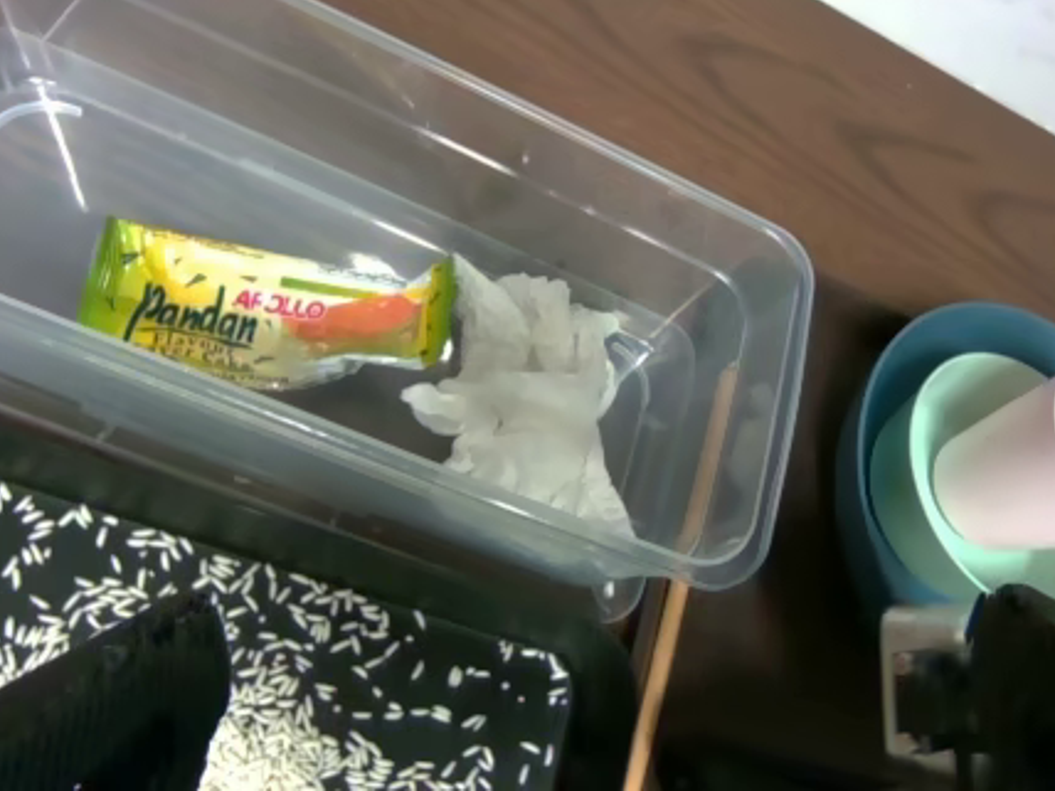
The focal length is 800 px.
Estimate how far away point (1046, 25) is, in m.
0.499
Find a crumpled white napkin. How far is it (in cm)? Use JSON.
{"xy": [526, 397], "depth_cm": 29.4}
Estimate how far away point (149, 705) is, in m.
0.080
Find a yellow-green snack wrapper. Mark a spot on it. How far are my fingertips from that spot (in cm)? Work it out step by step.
Where the fingertips would meet: pixel (587, 632), depth ≈ 9.5 cm
Yellow-green snack wrapper: pixel (269, 309), depth ≈ 30.5 cm
Forward = object depth − fingertip depth = 30.5 − 9.5 = 21.0 cm
Right of the fingertips ≈ -12.3 cm
Down from the fingertips ≈ -4.9 cm
Straight-line distance = √(forward² + right² + down²) = √(21.0² + (-12.3)² + (-4.9)²) = 24.8 cm
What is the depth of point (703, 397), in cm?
32.1
